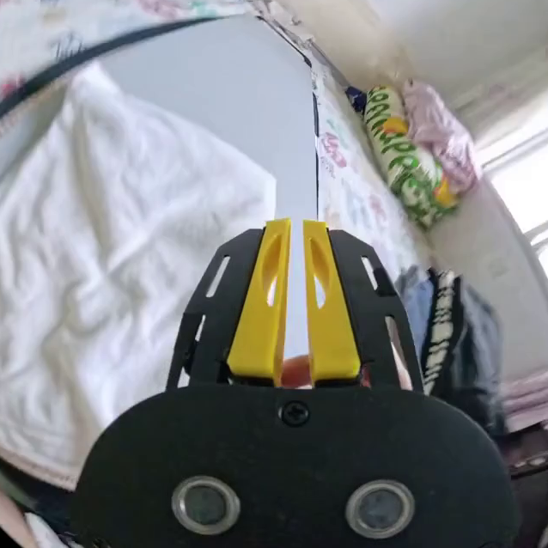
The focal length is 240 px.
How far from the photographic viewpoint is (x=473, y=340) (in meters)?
0.526

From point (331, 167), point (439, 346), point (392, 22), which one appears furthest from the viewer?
point (392, 22)

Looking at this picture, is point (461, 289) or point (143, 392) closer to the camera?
point (143, 392)

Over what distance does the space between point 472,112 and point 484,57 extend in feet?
3.309

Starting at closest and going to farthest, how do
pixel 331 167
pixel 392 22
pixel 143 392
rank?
pixel 143 392, pixel 331 167, pixel 392 22

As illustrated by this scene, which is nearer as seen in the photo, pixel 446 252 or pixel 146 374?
pixel 146 374

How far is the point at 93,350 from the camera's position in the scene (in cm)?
17.0

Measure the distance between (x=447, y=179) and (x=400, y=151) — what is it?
1.543 feet

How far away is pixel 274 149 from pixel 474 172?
1.735 m

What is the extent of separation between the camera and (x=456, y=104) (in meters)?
1.819

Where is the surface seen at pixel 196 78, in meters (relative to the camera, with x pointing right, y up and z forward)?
(-0.186, 0.418, 0.410)

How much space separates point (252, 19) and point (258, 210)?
1479 mm

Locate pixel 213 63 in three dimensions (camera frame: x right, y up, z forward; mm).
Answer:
(-177, 538, 474)

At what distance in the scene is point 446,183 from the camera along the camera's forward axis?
54.94 inches

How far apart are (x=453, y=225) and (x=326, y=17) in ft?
7.544

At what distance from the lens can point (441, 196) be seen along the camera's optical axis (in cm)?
144.4

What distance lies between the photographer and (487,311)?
62.8 cm

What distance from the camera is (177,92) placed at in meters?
0.360

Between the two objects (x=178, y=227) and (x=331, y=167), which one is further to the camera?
(x=331, y=167)

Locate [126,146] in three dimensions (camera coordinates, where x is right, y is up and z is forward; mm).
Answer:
(-169, 133, 220)

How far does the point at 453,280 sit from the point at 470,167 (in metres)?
1.331

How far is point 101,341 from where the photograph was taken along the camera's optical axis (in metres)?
0.176

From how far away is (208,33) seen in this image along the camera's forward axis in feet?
1.670
